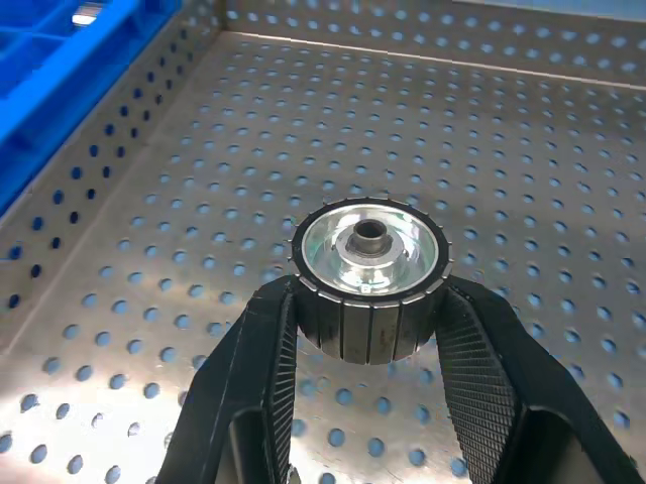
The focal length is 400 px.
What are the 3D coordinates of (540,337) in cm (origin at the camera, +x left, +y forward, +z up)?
(-10.5, 18.5, -4.3)

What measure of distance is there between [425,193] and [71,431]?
20.7cm

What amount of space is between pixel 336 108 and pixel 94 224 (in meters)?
0.168

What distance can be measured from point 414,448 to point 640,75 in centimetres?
29.8

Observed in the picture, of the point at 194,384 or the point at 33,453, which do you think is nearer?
the point at 194,384

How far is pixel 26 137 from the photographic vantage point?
0.612 ft

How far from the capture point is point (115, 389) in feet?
0.556

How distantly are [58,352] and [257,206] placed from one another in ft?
0.390

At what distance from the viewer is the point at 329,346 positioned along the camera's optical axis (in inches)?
3.63

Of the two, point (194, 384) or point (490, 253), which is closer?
point (194, 384)

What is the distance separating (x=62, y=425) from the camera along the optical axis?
6.36 inches

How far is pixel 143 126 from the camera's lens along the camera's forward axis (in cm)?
24.6

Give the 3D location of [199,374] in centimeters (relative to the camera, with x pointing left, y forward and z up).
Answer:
(1.9, 6.5, -2.1)

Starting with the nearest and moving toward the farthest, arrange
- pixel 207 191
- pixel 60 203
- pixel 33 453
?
pixel 33 453
pixel 60 203
pixel 207 191

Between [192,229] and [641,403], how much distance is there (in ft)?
0.744

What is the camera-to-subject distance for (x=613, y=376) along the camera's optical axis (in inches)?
6.90

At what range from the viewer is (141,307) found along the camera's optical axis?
19.0 centimetres

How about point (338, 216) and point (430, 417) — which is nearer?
point (338, 216)

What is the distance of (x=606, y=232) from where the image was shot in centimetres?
21.8

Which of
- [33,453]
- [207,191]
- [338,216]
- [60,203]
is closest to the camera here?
[338,216]

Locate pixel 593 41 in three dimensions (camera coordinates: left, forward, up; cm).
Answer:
(-18.8, 26.7, 13.9)

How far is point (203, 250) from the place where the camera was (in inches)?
8.21

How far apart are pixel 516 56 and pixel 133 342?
0.310 meters
